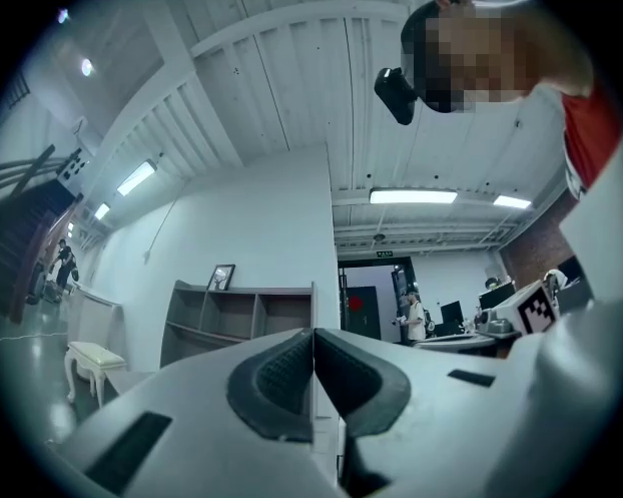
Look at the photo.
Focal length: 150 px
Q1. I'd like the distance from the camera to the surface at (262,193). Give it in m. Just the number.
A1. 1.21

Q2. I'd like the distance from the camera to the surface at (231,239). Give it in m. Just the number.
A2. 1.01

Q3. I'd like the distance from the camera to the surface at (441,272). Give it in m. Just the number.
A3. 2.88

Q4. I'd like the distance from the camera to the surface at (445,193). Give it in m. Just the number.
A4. 1.39

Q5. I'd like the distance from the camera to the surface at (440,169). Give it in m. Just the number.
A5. 1.54

